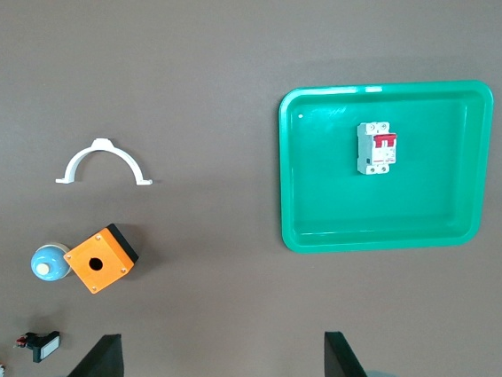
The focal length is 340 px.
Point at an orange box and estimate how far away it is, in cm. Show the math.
Position in the image: (105, 257)
Edges: (88, 238), (116, 279)
Span in pixels = sqrt((116 - 88)^2 + (279 - 238)^2) = 50 px
Real span: about 7.7 cm
Depth = focal length * real span / span in pixels = 340 * 7.7 / 50 = 52.4 cm
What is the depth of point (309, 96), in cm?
52.1
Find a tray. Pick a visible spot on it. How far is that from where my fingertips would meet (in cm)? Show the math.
Where the fingertips would meet: pixel (223, 339), depth: about 16.4 cm
Tray: pixel (426, 203), depth: about 58.6 cm
Forward = object depth - fingertip depth = 58.6 - 16.4 = 42.2 cm
Right of the fingertips: about 32.0 cm
Down from the fingertips: about -7.8 cm
Straight-line distance = sqrt(forward^2 + right^2 + down^2) = sqrt(42.2^2 + 32.0^2 + (-7.8)^2) = 53.5 cm
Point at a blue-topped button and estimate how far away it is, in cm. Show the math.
Position in the image: (50, 266)
Edges: (50, 244), (50, 280)
Span in pixels = 280 - 244 = 36 px
Real span: about 6.0 cm
Depth = focal length * real span / span in pixels = 340 * 6.0 / 36 = 56.7 cm
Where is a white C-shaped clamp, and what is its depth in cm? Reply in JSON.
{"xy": [100, 144], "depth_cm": 54.0}
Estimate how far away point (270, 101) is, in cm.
54.3
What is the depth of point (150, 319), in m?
0.63
